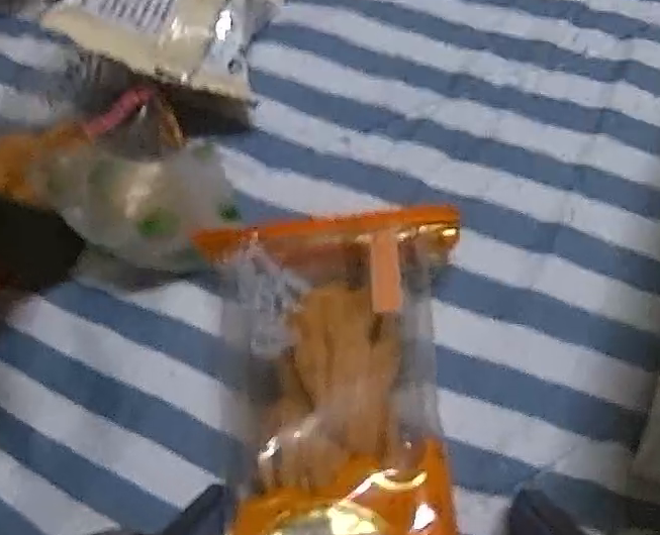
The camera is separated from the spot at pixel (476, 298) by 19 cm.
In this image, the depth of the spot at pixel (598, 129) is roughly 20 cm.
Checking the spot at pixel (585, 180) against the orange snack pack @ (346, 505), the one with less depth is the orange snack pack @ (346, 505).
Between the spot at pixel (132, 432) and the spot at pixel (485, 98), the one more in the foreground is the spot at pixel (132, 432).
From the viewpoint of this photo, the spot at pixel (472, 259) is 19 cm away.
